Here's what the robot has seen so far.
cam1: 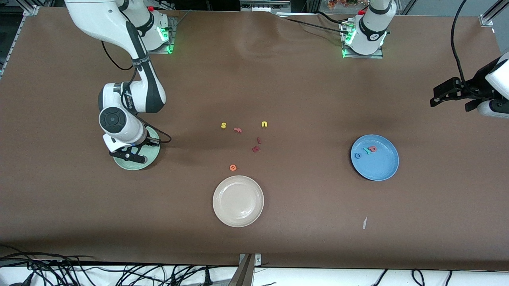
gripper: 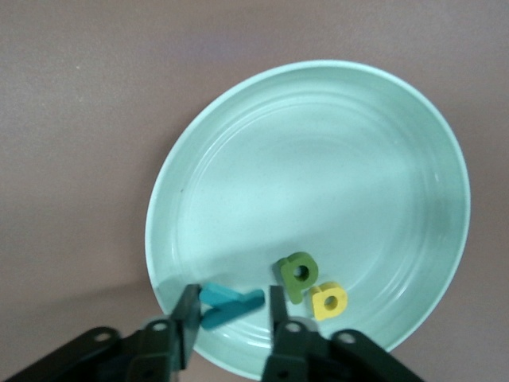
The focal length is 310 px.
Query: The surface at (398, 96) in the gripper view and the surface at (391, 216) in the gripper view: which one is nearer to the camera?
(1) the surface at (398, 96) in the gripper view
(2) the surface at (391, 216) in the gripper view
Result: 1
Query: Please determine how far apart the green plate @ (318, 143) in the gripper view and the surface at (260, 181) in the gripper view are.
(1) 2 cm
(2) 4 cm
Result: 2
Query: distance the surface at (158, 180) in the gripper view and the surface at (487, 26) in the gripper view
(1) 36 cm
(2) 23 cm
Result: 2
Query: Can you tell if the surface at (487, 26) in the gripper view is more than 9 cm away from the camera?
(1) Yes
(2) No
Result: 1
